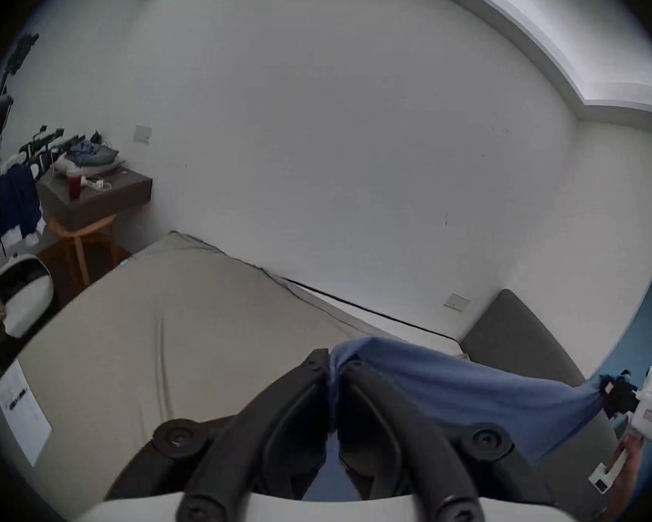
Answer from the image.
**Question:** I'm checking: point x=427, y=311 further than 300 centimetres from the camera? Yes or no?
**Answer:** no

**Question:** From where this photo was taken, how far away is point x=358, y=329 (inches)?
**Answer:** 41.1 inches

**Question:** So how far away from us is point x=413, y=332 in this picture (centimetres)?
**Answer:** 118.9 centimetres

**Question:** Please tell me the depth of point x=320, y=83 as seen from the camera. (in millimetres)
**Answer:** 748 millimetres

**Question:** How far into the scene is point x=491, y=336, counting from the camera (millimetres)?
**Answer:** 1030 millimetres

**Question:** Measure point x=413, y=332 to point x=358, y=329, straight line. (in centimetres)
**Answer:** 39.9 centimetres

